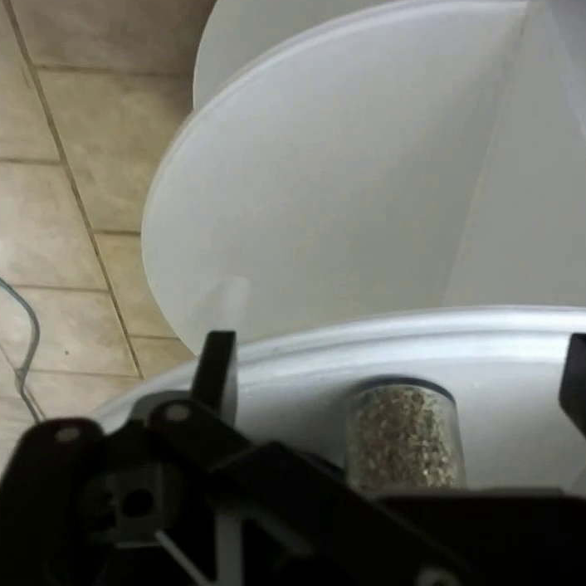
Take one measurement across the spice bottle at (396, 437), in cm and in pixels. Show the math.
True span ≈ 4.3 cm
Endpoints: (346, 442), (458, 432)
Apparent span = sqrt((458 - 346)^2 + (442 - 432)^2) = 112 px
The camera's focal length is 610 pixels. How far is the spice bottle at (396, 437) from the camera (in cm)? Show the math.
Depth = focal length * true span / apparent span = 610 * 4.3 / 112 = 23.4 cm
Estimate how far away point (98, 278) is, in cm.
120.6
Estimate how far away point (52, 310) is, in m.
1.30
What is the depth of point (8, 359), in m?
1.46
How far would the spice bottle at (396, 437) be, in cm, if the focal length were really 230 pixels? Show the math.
Depth = focal length * true span / apparent span = 230 * 4.3 / 112 = 8.8 cm
